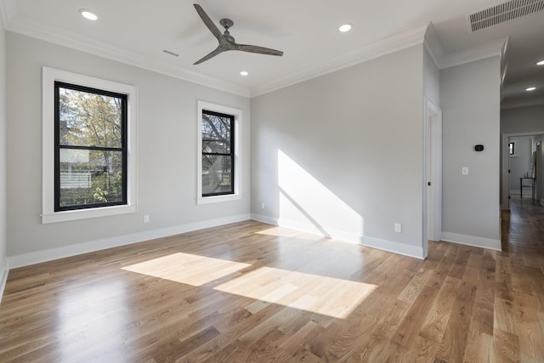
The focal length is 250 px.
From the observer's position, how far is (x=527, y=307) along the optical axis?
2119mm

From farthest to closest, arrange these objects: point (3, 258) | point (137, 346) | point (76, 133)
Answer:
1. point (76, 133)
2. point (3, 258)
3. point (137, 346)

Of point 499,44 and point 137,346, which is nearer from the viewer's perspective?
point 137,346

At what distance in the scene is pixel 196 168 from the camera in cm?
471

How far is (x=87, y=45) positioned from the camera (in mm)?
3385

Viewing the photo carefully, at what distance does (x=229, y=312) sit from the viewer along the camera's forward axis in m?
2.07

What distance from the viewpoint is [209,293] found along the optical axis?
7.81ft

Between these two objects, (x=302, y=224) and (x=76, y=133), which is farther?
(x=302, y=224)

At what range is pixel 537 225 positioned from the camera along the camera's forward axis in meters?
5.01

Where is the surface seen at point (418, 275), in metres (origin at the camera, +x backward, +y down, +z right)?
(-2.76, 1.03, 1.61)

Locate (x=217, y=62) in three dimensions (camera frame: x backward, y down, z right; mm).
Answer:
(-4180, -1973, -909)

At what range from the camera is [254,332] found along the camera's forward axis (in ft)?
5.93

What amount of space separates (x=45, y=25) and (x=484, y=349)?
17.2ft

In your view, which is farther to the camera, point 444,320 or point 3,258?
point 3,258

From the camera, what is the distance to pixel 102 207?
3.62 meters

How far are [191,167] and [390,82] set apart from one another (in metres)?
3.50

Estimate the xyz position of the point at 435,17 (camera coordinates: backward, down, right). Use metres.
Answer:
(-2.95, -1.92, 1.91)

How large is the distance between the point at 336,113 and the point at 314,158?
2.77 feet

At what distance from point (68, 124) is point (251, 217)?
11.9 ft

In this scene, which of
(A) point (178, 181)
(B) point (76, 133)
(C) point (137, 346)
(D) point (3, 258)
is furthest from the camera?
(A) point (178, 181)

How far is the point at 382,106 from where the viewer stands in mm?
3570

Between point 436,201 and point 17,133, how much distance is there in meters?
5.71

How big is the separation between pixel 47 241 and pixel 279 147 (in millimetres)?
3821
